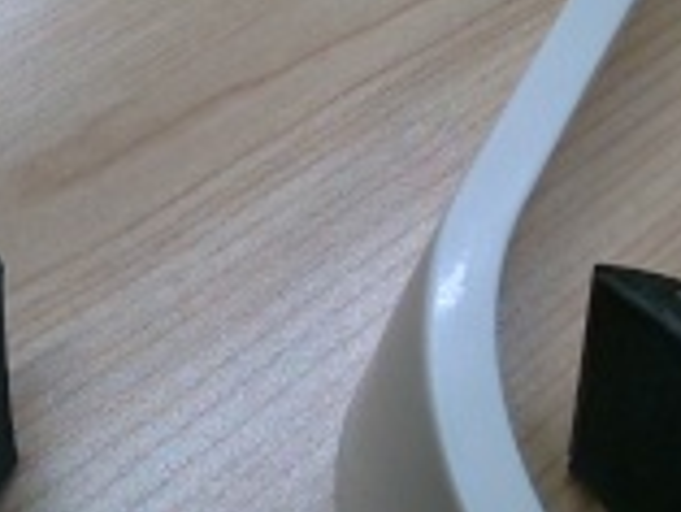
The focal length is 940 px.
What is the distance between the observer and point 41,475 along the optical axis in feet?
0.328

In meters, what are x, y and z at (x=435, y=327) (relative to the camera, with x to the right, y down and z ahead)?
(0.007, 0.005, 0.071)

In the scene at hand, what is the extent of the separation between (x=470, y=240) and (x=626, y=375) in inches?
0.95

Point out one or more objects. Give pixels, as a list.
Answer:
- white band (474, 405)

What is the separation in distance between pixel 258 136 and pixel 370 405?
5.6 centimetres

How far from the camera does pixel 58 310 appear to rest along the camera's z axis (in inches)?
4.36

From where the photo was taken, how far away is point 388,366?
80mm

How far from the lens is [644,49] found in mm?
147

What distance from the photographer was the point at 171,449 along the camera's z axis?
10.4cm

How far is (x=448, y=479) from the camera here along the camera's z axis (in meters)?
0.067

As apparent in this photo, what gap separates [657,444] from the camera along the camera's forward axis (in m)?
0.085

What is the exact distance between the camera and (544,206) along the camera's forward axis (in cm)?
12.9

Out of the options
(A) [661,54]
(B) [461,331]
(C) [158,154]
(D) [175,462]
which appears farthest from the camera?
(A) [661,54]

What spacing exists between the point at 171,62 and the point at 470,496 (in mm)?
87

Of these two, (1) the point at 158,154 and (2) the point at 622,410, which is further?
(1) the point at 158,154

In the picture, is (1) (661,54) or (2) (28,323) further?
(1) (661,54)

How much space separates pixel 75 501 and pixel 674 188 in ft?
0.289

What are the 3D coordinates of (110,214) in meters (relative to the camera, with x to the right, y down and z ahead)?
(-0.030, -0.005, 0.119)
